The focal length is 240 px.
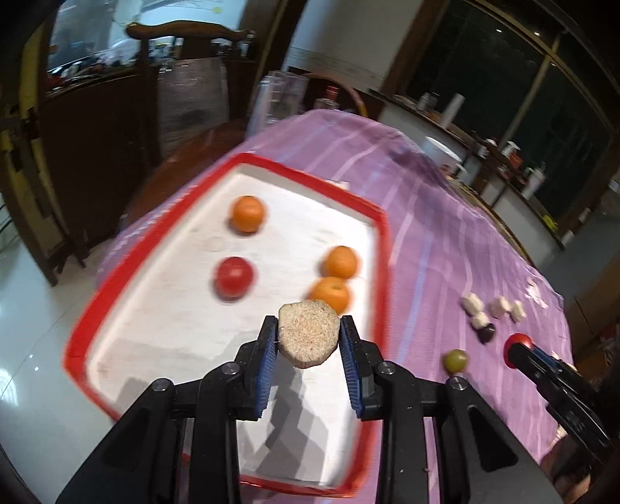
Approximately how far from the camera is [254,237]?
229 mm

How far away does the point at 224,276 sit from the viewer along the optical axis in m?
0.165

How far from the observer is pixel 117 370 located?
0.371 feet

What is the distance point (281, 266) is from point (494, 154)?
5.325ft

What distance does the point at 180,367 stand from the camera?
13.4cm

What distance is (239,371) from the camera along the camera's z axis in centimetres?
7.7

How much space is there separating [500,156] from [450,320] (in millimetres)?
1515

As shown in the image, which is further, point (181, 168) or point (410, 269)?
point (181, 168)

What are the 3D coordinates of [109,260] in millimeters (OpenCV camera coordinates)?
(-205, 0, 181)

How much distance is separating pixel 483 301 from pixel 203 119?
2.548 feet

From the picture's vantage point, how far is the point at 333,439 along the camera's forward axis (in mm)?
134

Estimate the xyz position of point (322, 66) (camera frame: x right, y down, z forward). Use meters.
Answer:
(0.101, -1.425, 1.315)

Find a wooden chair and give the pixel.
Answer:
[181,35]

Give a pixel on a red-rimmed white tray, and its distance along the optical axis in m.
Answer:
[382,248], 0.249 m

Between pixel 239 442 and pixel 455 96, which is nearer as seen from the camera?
pixel 239 442

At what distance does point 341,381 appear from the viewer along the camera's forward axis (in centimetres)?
16.5

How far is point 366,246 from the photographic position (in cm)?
27.3

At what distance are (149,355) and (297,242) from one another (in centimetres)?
17.3

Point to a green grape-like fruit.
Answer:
(455,359)

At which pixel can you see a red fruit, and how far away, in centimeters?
(233,277), 16.6 centimeters

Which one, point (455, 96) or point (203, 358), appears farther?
point (455, 96)
